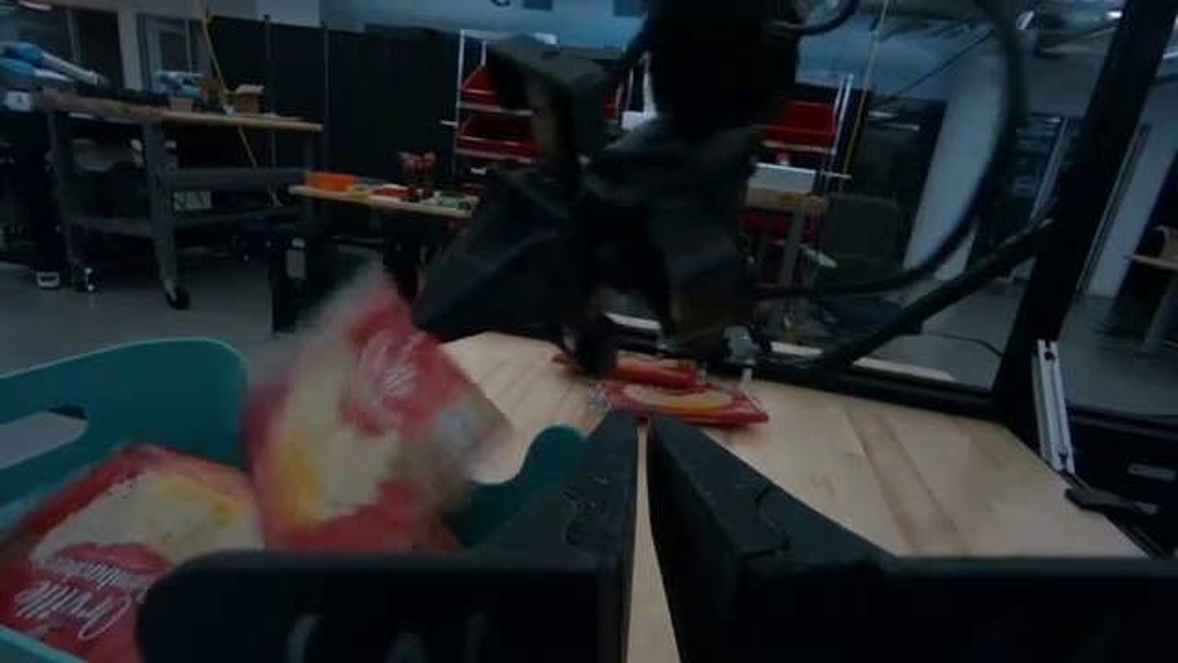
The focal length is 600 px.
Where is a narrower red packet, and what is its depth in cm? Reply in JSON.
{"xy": [709, 404], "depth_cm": 61.2}
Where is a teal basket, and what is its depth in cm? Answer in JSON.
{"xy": [157, 389], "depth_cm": 32.9}
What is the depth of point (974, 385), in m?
0.76
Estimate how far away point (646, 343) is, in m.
0.78
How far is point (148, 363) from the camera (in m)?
0.33
